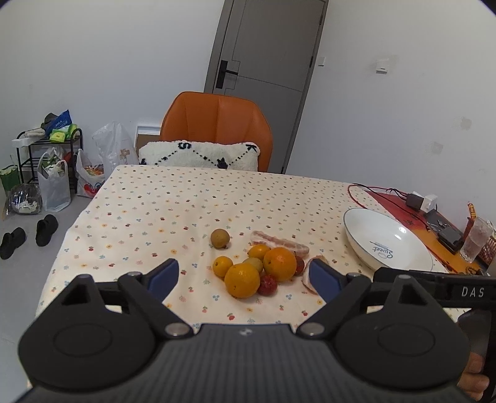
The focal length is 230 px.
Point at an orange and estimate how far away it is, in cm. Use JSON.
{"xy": [279, 260], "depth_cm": 27.0}
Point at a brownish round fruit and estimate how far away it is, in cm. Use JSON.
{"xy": [219, 238], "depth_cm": 30.9}
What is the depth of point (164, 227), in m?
0.328
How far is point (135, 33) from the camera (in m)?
1.236
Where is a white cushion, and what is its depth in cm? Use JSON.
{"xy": [181, 153], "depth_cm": 77.9}
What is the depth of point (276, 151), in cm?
211.1
